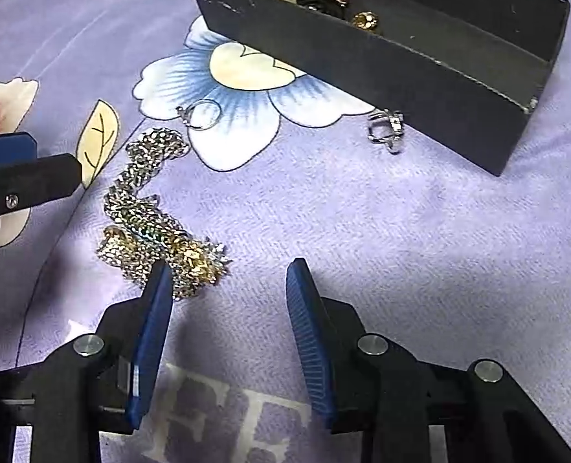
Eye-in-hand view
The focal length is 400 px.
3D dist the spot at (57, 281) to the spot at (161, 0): 8.5 inches
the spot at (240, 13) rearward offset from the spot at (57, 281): 1.5 inches
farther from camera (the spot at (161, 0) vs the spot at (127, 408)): the spot at (161, 0)
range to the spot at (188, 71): 8.1 inches
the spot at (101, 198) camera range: 6.8 inches
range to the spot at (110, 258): 6.2 inches
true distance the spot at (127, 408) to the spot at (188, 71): 7.5 inches
